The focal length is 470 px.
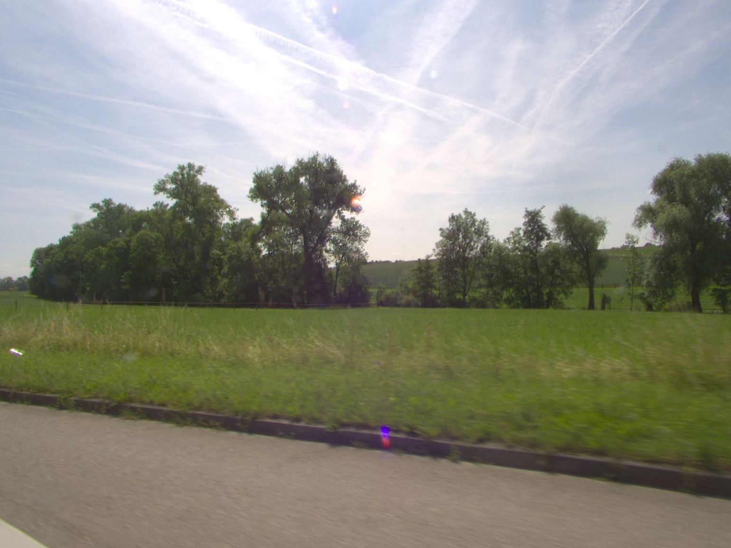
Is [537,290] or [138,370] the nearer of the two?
[138,370]

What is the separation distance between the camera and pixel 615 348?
1693 centimetres

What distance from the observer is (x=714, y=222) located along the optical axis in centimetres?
5854

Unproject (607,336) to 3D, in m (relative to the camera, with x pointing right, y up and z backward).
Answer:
(11.67, -2.88, -22.45)

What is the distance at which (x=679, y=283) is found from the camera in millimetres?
59107

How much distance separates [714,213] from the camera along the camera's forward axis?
191 ft

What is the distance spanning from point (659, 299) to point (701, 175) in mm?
15309

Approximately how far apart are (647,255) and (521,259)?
19.2 m

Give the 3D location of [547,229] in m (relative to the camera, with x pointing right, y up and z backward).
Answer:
(27.95, 6.46, -72.01)

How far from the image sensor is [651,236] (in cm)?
6226

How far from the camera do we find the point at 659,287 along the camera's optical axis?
2342 inches

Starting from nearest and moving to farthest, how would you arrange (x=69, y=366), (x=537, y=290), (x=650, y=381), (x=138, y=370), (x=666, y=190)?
(x=650, y=381) → (x=138, y=370) → (x=69, y=366) → (x=666, y=190) → (x=537, y=290)

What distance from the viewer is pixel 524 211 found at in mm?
75340

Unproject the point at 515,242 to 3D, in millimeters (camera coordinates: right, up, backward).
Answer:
(24525, 4973, -76820)

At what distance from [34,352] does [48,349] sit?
1193 millimetres

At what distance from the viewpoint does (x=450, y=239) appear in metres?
78.4

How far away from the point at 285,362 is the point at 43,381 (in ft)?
11.3

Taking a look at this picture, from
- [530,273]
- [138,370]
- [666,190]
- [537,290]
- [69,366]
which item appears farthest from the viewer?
[530,273]

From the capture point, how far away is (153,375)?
21.6 feet

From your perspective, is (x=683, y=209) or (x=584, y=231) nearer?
(x=683, y=209)

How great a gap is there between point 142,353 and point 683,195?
226ft

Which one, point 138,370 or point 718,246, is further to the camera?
point 718,246

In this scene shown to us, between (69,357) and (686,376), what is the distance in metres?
9.30
